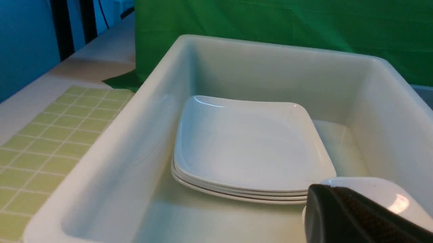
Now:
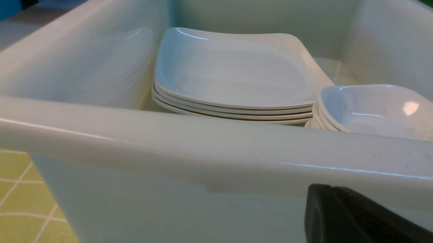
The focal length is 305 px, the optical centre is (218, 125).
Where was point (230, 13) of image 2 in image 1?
[245, 81]
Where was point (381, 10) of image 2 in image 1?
[381, 92]
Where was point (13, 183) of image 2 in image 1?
out of view
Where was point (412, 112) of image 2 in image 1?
[398, 208]
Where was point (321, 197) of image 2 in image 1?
on the gripper
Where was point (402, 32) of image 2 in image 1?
[397, 121]
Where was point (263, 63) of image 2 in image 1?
[272, 134]
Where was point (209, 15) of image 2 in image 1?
[225, 82]
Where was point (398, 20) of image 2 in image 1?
[395, 108]
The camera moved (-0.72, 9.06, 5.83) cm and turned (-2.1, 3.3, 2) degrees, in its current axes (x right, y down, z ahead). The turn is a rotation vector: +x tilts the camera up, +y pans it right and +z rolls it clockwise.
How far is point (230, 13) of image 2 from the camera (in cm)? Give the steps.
Match in image 1: (245, 81)
Lens distortion: small
Corrected for the turn = (245, 81) rotated by (2.1, -3.3, -2) degrees = (226, 69)
Parallax in y = 69 - 13 = 56 px
Pixels from centre = 69 - 125 = -56 px
Depth = (focal length × move down - pixels from centre × move ahead) / parallax = (305 × 9.06 - (-56) × 5.83) / 56 = (2763.3 - (-326.48)) / 56 = 3089.78 / 56 = 55.2 cm
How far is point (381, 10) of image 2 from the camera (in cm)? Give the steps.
Match in image 1: (381, 92)
Lens distortion: small
Corrected for the turn = (381, 92) rotated by (2.1, -3.3, -2) degrees = (358, 76)
Parallax in y = 76 - 10 = 66 px
Pixels from centre = 76 - 125 = -49 px
Depth = (focal length × move down - pixels from centre × move ahead) / parallax = (305 × 9.06 - (-49) × 5.83) / 66 = (2763.3 - (-285.67)) / 66 = 3048.97 / 66 = 46.2 cm
